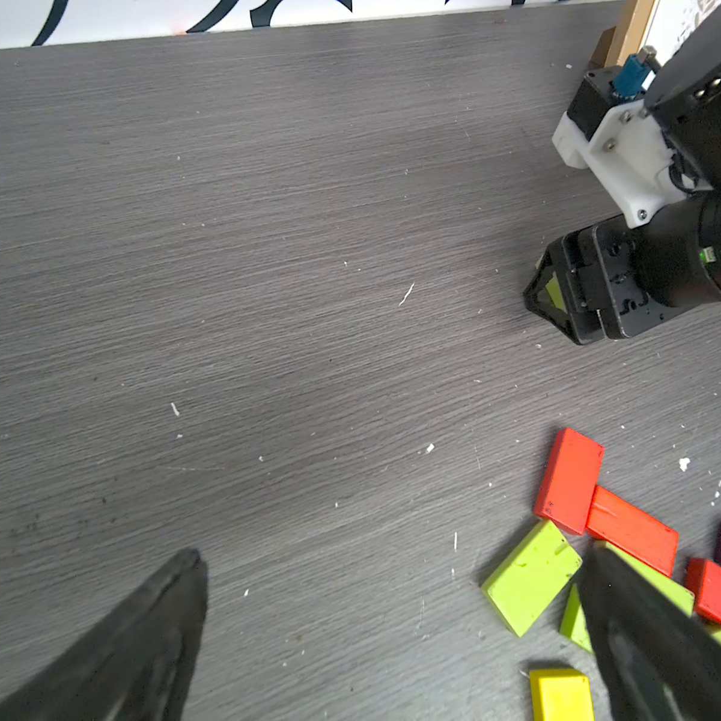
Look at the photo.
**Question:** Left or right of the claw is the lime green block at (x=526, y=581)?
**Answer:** right

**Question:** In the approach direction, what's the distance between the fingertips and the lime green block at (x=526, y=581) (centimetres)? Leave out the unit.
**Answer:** 9.4

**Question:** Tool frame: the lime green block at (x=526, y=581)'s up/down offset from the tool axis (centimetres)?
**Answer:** 14.0 down

